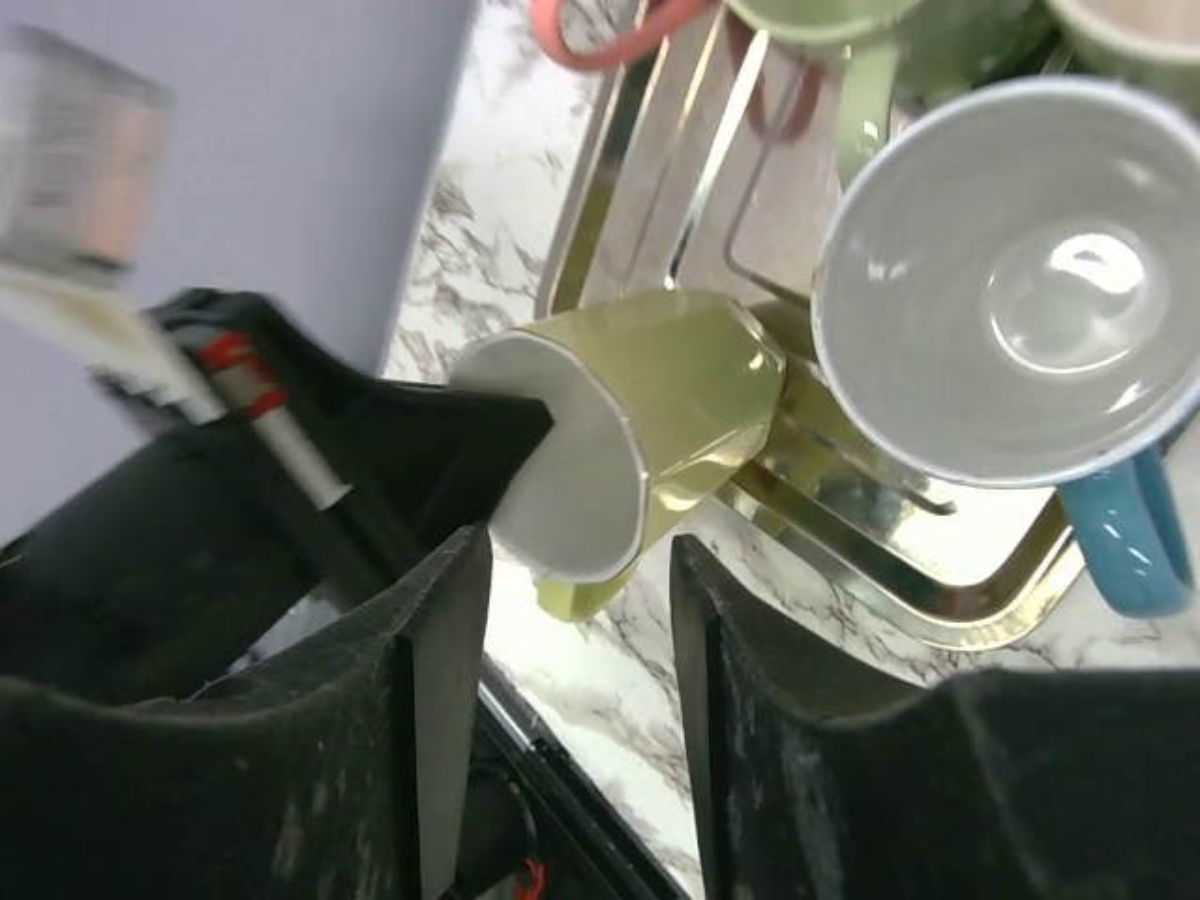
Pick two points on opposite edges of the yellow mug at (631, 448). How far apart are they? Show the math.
Real size ≈ 10.0 cm
Opposite edges: (511, 484), (775, 405)
Apparent size = √((775 - 511)² + (484 - 405)²) = 276 px
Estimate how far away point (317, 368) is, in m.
0.187
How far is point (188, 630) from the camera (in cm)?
16.7
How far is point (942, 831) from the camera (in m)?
0.037
